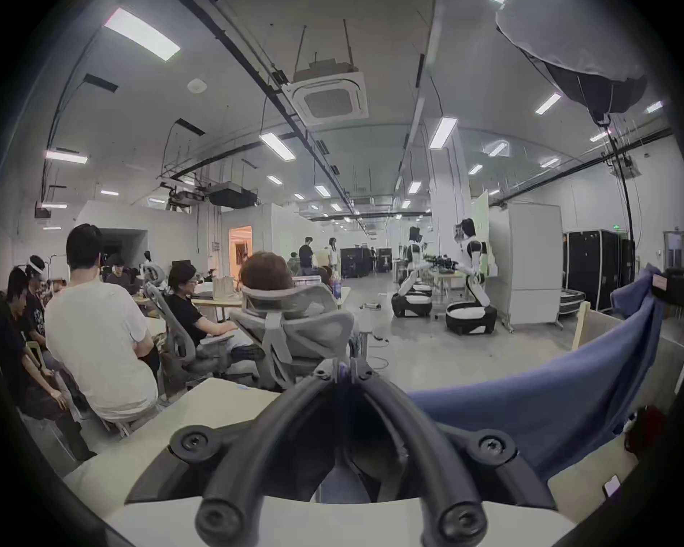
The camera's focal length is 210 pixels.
Q1. The point at <352, 93> is how far from the camera? Give it in feet.
A1. 6.5

Q2. For this image, determine the depth of the point at <454, 225>. Give it in feet.
A2. 15.7

Q3. Of the point at <428, 161> and the point at <392, 334>, which one is farther from the camera?
A3. point at <428, 161>

